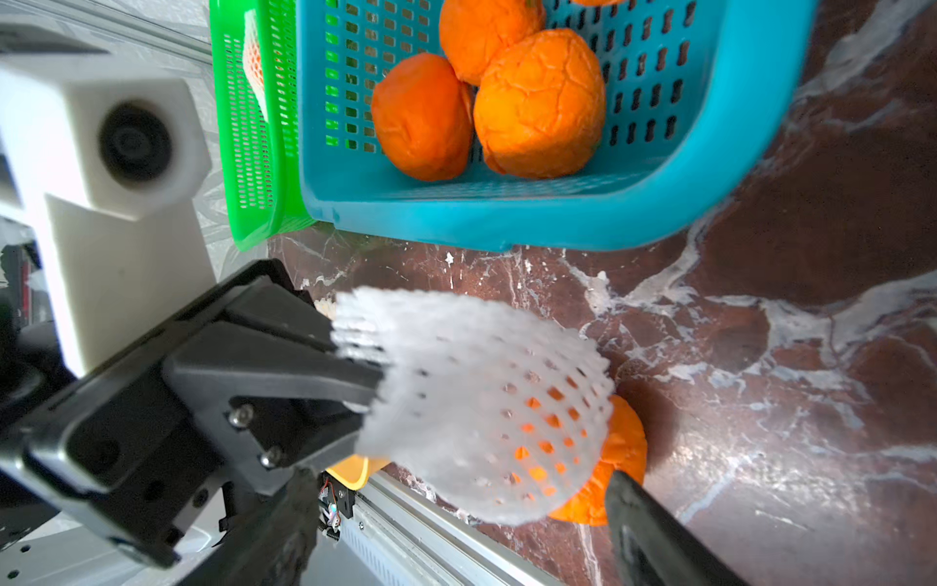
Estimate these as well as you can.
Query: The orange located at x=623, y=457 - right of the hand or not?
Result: yes
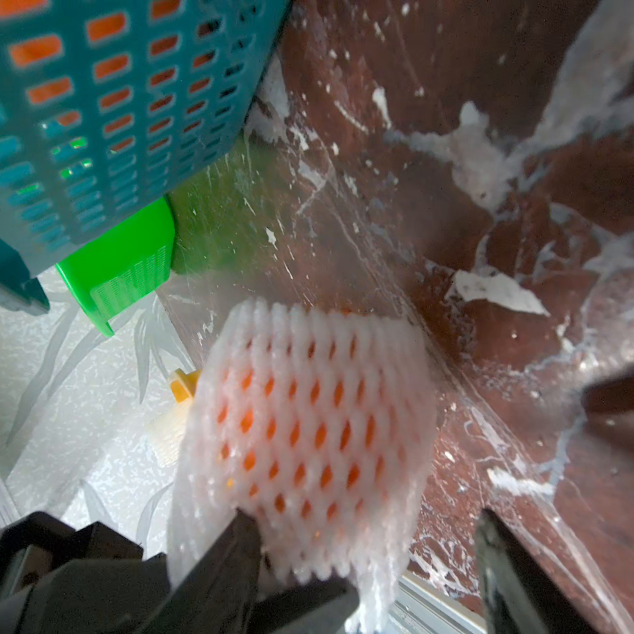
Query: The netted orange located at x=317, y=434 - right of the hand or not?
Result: no
